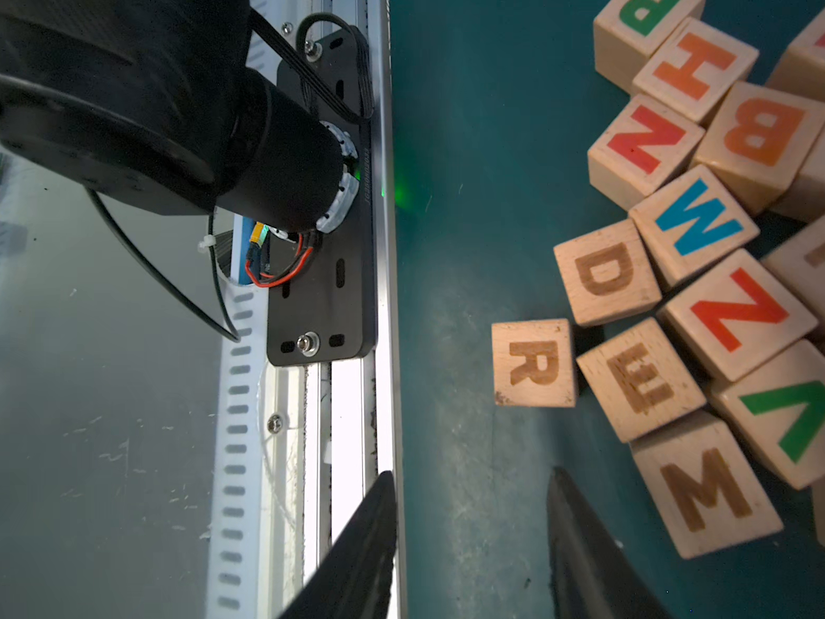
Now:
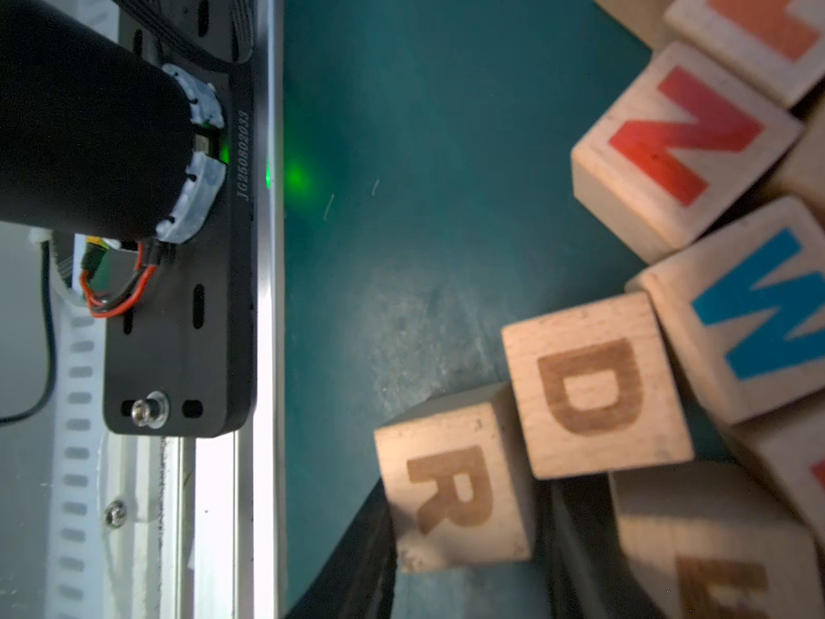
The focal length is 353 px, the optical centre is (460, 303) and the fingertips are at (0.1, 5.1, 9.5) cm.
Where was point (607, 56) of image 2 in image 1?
[605, 101]
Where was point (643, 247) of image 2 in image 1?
[628, 200]
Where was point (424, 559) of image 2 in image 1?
[510, 398]
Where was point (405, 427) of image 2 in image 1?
[511, 324]
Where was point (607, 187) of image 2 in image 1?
[608, 168]
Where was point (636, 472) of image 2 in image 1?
[627, 317]
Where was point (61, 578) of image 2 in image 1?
[226, 481]
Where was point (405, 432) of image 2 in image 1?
[511, 326]
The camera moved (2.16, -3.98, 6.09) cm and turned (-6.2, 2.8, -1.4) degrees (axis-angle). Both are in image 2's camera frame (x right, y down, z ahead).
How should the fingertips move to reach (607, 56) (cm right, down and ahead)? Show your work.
In image 1: (605, 101)
Lens distortion: small
Corrected for the turn = (605, 101) rotated by (6.2, -2.8, 1.4) degrees = (600, 55)
Parallax in x = 600 - 607 = -7 px, too small to triangulate
Estimated depth: about 10.3 cm
Right of the camera: about 4.3 cm
Down from the camera: about -6.7 cm
From the fingertips = (right, down, depth) - fingertips = (4.3, -6.7, 10.3) - (0.1, 5.1, 9.5) = (4.2, -11.8, 0.8) cm
Is that point where the fingertips would close? no
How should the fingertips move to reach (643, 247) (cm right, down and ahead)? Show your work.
In image 1: (628, 200)
Lens distortion: small, but non-square pixels can throw off triangulation
Estimated depth: about 8.5 cm
Right of the camera = (x - centre x) * depth / focal length = (643 - 460) * 8.5 / 353 = 4.4 cm
Down from the camera = (y - centre y) * depth / focal length = (247 - 303) * 8.5 / 353 = -1.3 cm
From the fingertips = (right, down, depth) - fingertips = (4.4, -1.3, 8.5) - (0.1, 5.1, 9.5) = (4.3, -6.4, -1.0) cm
Is that point where the fingertips would close? no
